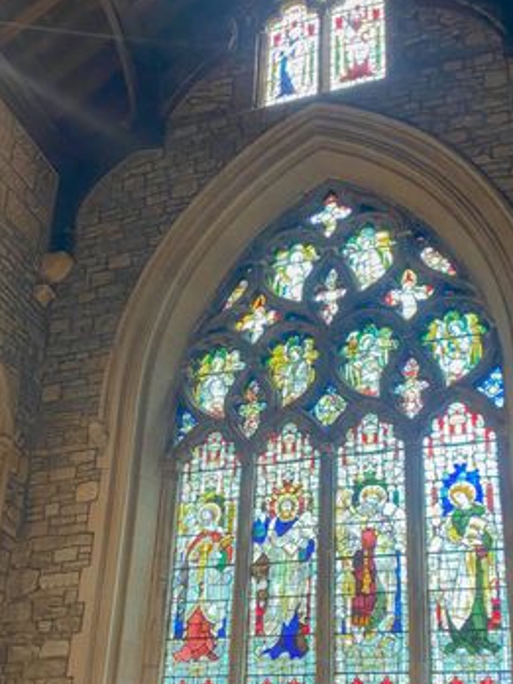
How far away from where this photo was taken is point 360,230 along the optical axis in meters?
7.73

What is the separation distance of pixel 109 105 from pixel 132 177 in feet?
2.81

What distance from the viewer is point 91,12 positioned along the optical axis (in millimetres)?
8423

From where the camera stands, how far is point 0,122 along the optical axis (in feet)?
25.6

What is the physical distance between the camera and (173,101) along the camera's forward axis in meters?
8.52

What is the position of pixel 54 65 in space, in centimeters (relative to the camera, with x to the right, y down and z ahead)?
(-168, -228, 836)

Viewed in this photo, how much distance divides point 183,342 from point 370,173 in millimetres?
1940

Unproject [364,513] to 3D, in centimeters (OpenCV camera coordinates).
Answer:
(72, 114, 650)

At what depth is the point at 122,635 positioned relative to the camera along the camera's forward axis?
254 inches

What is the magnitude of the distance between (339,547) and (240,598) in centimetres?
74

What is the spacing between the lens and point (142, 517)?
6955mm

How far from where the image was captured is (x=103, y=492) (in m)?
6.92

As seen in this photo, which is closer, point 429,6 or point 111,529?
point 111,529

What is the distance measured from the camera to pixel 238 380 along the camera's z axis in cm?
744

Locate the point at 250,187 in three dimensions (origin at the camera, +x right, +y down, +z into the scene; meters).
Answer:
(-0.05, -1.20, 7.86)

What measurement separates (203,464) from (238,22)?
3.97 m

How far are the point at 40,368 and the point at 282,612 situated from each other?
2.76m

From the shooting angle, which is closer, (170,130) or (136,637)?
(136,637)

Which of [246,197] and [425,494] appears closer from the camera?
[425,494]

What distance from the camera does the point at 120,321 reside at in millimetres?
7580

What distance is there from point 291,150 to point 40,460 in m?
3.09
